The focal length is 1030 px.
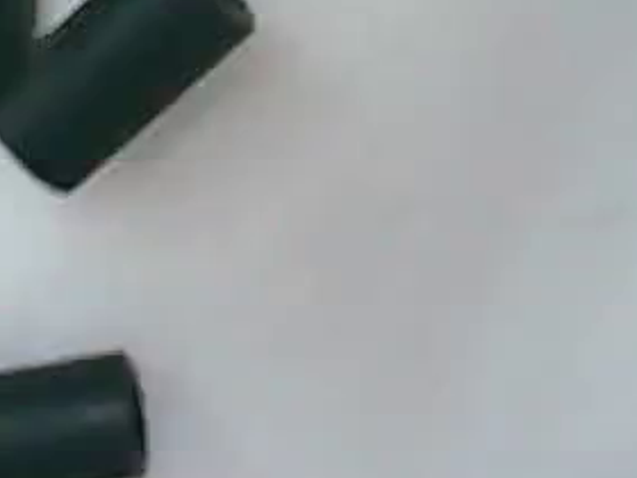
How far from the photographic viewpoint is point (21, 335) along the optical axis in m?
0.311

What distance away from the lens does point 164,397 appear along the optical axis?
31.1cm

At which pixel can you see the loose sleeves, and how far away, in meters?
[12, 429], 0.272 meters

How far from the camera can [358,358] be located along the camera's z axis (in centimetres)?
32.5

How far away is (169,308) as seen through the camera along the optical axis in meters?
0.321

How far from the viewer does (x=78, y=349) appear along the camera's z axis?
1.023 feet

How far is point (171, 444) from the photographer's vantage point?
1.004 ft
